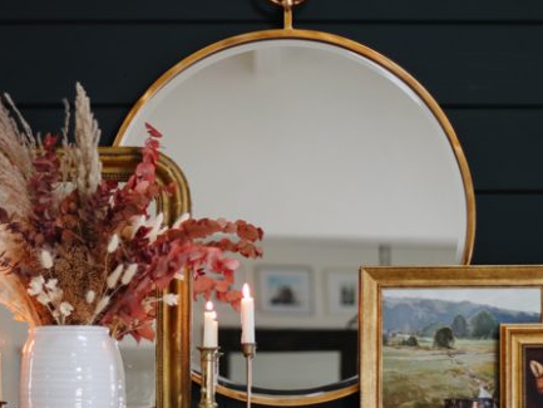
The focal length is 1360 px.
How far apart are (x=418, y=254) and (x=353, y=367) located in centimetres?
25

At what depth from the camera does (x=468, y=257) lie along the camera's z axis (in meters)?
2.59

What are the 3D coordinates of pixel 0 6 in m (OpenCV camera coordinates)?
(-0.54, -0.39, 2.70)

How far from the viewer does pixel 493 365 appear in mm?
2505

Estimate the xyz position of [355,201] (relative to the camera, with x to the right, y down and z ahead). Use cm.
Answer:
(16, 0, 263)

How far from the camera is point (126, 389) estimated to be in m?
2.50

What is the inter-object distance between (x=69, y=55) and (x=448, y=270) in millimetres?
852

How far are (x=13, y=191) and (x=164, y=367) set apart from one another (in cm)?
43

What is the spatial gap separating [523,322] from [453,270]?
6.3 inches

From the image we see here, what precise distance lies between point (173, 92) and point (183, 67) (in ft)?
0.17

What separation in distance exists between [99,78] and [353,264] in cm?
62

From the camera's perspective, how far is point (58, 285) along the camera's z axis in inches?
91.8

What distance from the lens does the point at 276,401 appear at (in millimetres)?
2563

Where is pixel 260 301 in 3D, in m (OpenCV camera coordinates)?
(-0.02, 0.19, 2.58)

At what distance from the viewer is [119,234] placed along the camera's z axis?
236cm

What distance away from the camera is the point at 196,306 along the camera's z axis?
2560 millimetres

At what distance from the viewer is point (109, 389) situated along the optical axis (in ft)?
7.58

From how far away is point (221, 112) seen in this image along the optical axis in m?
2.65
